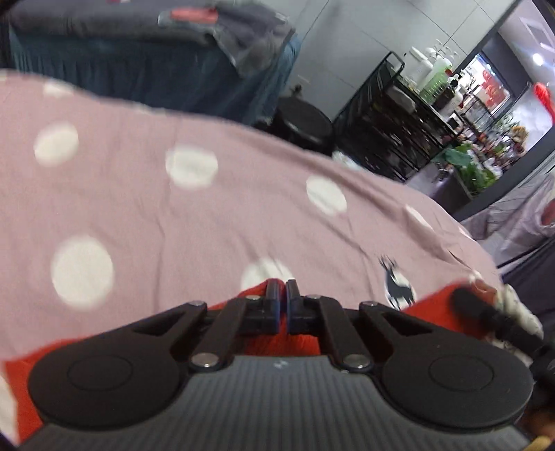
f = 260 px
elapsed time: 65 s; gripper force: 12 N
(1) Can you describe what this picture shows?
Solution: A black gripper holds reddish-orange fabric over a pink surface with white dots, with a dark round stool, a rack of bottles and a dark covered surface behind it.
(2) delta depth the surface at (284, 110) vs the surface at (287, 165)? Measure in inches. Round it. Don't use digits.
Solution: Twenty-three inches
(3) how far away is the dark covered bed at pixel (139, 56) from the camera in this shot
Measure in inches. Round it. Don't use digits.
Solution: Twenty-two inches
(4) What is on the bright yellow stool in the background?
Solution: The stool is black, not yellow.
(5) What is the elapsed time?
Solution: 65 s
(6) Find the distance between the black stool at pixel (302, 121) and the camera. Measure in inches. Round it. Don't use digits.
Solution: Thirty-nine inches
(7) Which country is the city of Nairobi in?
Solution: Nairobi is in Kenya.
